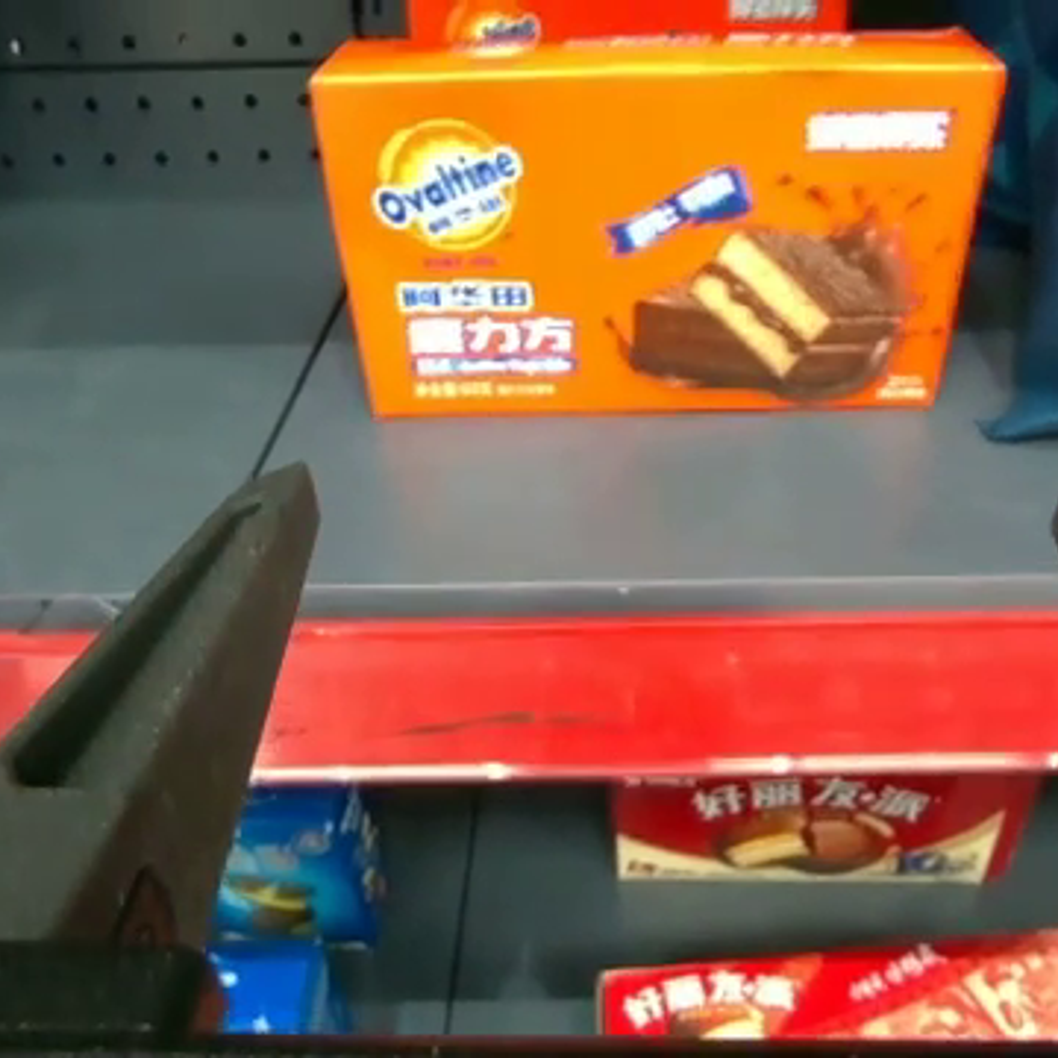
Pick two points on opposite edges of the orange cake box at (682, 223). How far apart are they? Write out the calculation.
Physical size ≈ 17.6 cm
Opposite edges: (335, 229), (970, 219)
Apparent size = √((970 − 335)² + (229 − 219)²) = 635 px
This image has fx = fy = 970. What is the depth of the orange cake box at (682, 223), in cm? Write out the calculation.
Distance = focal length × physical size ÷ apparent size = 970 × 17.6 ÷ 635 = 26.9 cm
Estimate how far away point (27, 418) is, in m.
0.304
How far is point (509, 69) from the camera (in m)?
0.247
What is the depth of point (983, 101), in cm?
24.5
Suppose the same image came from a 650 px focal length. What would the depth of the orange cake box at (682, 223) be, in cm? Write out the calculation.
Distance = focal length × physical size ÷ apparent size = 650 × 17.6 ÷ 635 = 18.0 cm
